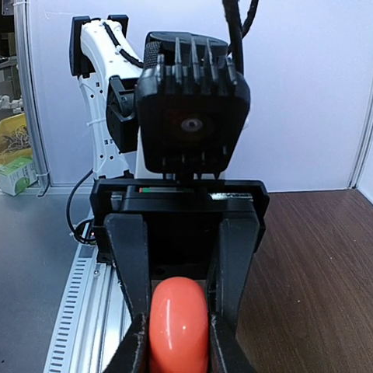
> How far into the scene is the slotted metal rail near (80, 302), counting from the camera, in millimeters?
396mm
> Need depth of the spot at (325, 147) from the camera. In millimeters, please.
746mm
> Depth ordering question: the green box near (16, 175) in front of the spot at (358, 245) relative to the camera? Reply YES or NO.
NO
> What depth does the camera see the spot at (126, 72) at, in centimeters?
27.0cm
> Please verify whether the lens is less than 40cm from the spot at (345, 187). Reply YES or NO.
NO
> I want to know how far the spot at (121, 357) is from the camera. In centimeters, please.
6.2cm
